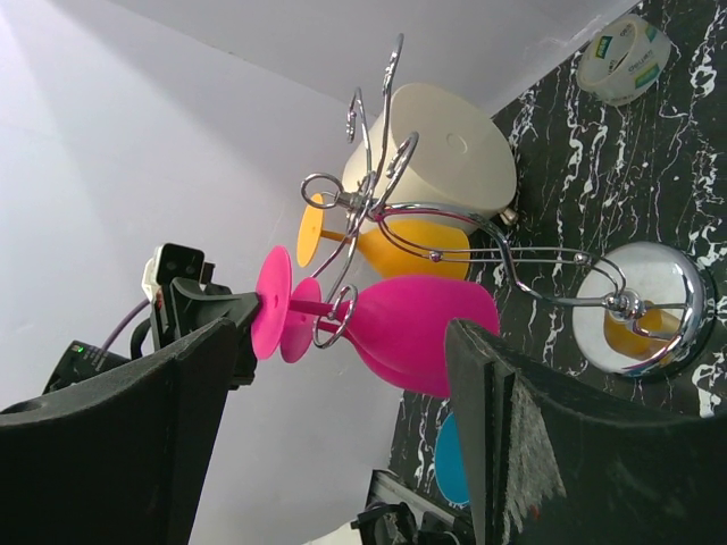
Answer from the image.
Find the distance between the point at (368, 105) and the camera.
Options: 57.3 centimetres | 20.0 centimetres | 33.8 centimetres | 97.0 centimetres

97.0 centimetres

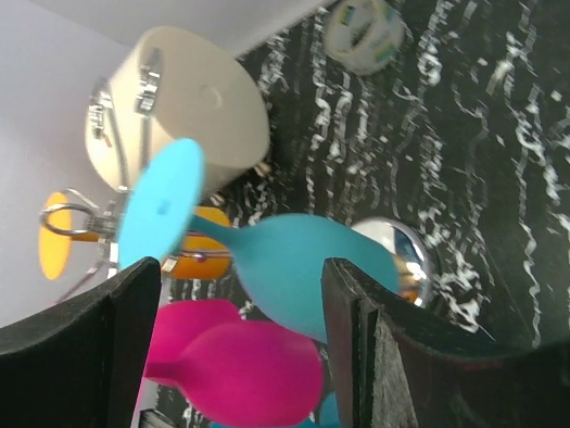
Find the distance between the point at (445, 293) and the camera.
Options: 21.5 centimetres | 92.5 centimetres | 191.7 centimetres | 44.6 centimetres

44.6 centimetres

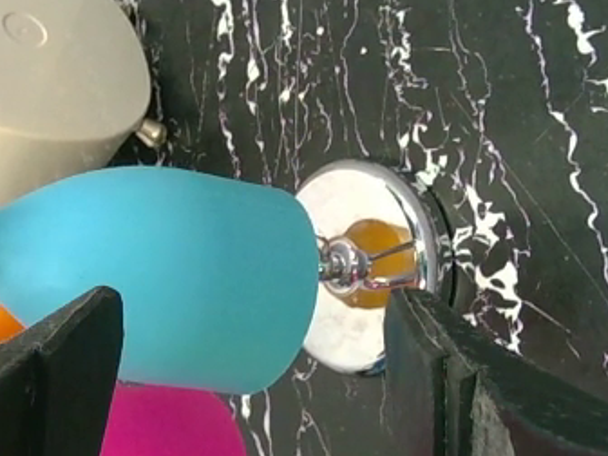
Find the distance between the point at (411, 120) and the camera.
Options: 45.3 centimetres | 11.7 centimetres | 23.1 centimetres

45.3 centimetres

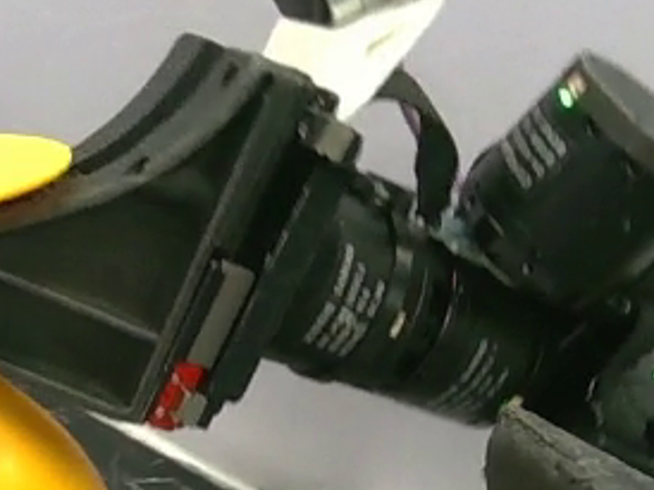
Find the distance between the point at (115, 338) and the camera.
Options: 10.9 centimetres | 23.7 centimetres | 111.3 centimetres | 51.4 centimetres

23.7 centimetres

